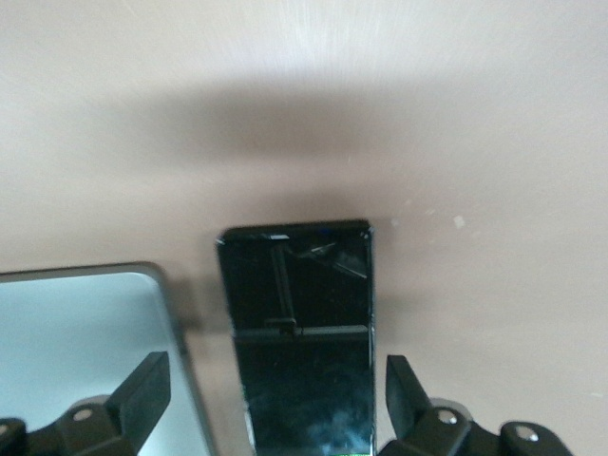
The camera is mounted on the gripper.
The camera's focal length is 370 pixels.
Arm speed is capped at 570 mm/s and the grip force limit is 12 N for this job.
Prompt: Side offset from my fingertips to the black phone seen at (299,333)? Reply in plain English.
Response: Measured left/right from the fingertips, the black phone seen at (299,333) sits 0.8cm to the right.

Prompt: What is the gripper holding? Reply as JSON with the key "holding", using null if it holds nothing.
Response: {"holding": null}

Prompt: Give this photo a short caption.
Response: Black phone on a pale surface

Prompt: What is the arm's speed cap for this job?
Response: 570 mm/s

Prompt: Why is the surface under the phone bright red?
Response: The surface isn't red; it is a pale beige-grey.

